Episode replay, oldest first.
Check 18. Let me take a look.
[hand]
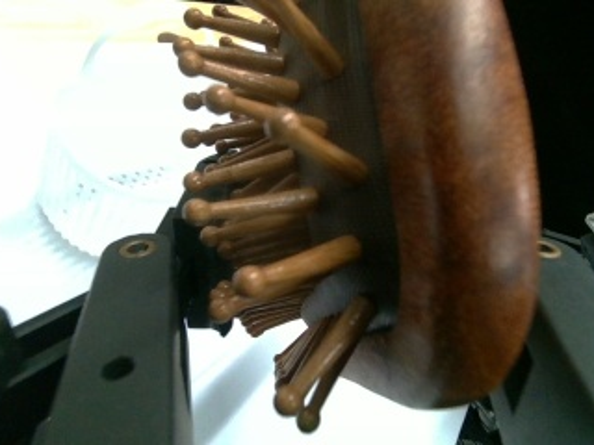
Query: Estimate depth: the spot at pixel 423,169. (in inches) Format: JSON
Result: {"result_in": 2.1}
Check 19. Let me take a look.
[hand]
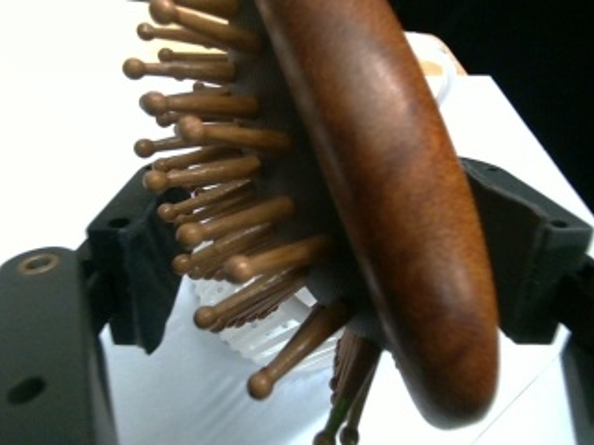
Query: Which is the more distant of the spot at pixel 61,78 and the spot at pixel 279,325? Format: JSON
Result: {"result": "spot at pixel 61,78"}
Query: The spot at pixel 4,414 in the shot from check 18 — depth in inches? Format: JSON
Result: {"result_in": 2.5}
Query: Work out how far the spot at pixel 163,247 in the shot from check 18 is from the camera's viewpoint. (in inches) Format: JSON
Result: {"result_in": 3.2}
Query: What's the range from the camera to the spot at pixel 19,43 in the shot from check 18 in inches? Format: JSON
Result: {"result_in": 12.8}
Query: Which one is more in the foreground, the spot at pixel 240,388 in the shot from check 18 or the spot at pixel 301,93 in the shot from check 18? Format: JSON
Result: {"result": "spot at pixel 301,93 in the shot from check 18"}
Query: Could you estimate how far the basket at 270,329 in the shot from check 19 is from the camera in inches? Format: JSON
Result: {"result_in": 6.6}
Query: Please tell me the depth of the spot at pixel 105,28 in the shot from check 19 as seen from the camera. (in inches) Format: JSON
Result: {"result_in": 11.2}
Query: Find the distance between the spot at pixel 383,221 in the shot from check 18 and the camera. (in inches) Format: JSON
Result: {"result_in": 2.7}
